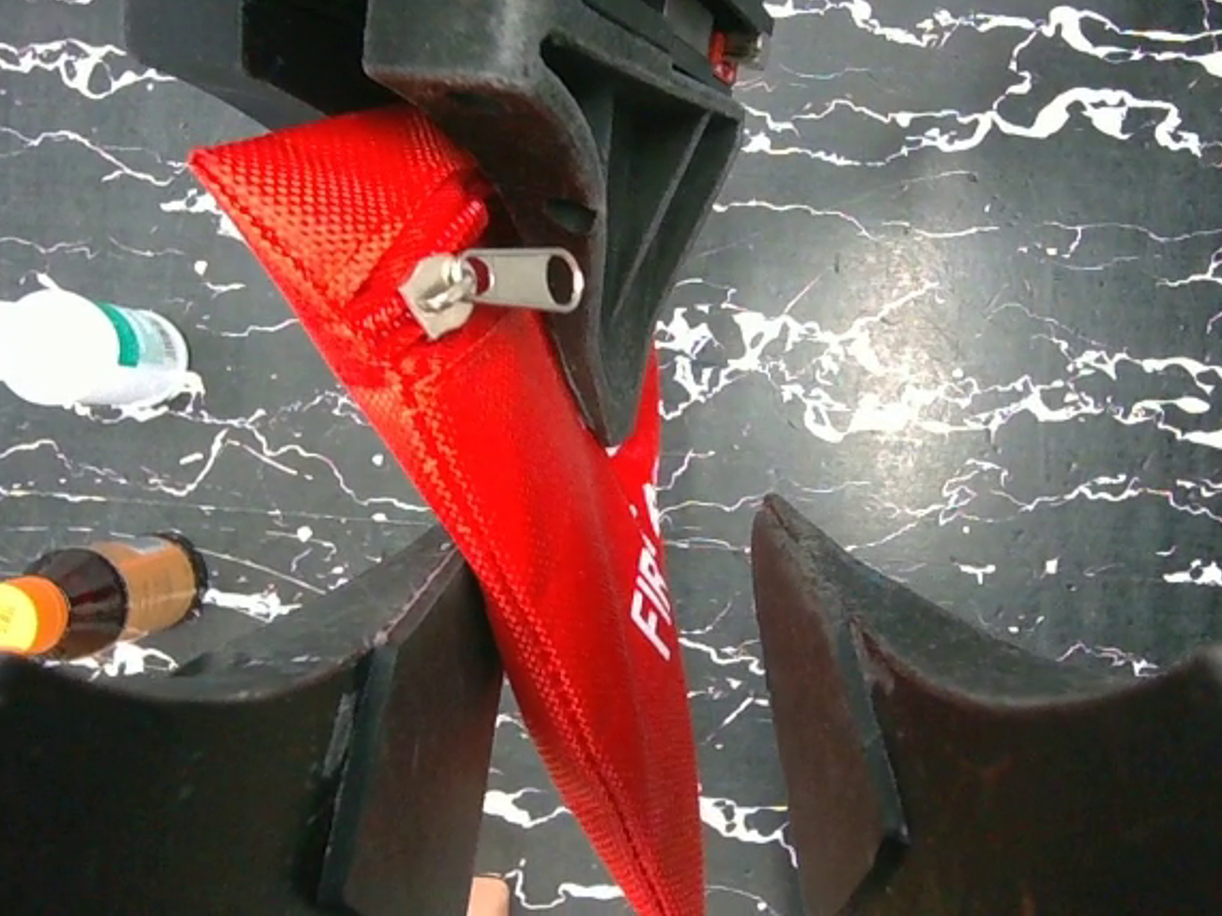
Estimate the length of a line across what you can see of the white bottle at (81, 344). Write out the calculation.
Physical size: about 4.2 cm
Edges: (80, 404), (83, 299)
Size in pixels = sqrt((83 - 80)^2 + (404 - 299)^2) = 105 px
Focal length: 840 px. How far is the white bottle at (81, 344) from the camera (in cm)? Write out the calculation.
Depth = focal length * physical size / size in pixels = 840 * 4.2 / 105 = 33.6 cm
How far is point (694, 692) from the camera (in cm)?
38.4
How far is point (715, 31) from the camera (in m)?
0.15
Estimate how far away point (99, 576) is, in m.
0.32
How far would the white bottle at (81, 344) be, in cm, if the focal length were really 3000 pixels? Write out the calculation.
Depth = focal length * physical size / size in pixels = 3000 * 4.2 / 105 = 120.0 cm
